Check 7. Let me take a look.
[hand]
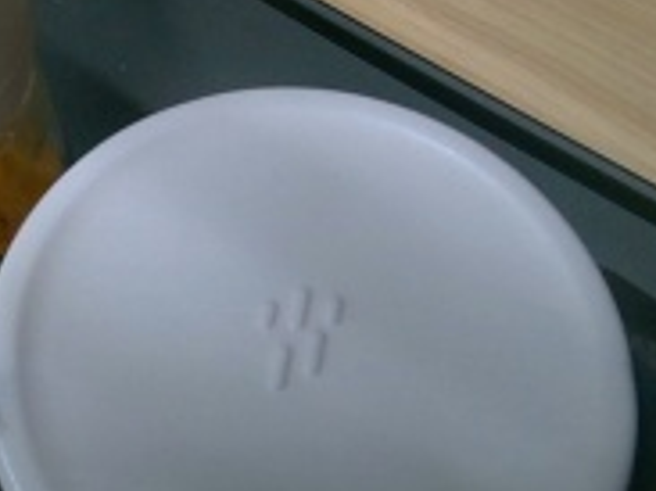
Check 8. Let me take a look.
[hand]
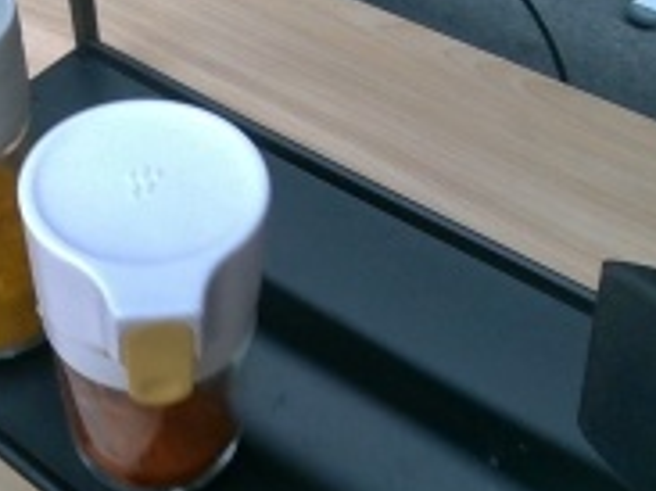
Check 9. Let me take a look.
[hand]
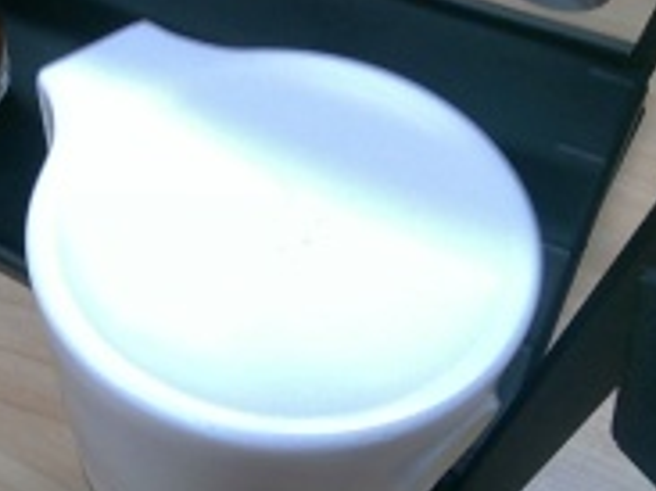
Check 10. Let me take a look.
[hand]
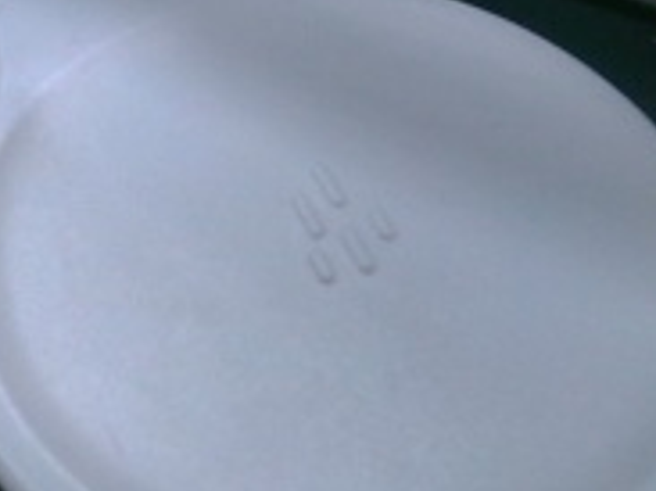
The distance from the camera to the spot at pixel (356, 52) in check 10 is 6.1 cm.
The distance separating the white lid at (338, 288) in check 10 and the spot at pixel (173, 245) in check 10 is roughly 1.1 cm.
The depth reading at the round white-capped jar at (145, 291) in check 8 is 15.9 cm.
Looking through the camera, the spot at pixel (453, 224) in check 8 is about 35.7 cm away.
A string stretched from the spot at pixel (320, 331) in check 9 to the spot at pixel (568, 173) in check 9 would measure 20.8 cm.
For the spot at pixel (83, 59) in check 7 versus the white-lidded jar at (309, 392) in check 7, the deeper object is the spot at pixel (83, 59) in check 7.
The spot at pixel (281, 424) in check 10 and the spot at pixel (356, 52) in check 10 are 3.0 cm apart.
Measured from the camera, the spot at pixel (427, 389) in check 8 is 30.6 cm away.
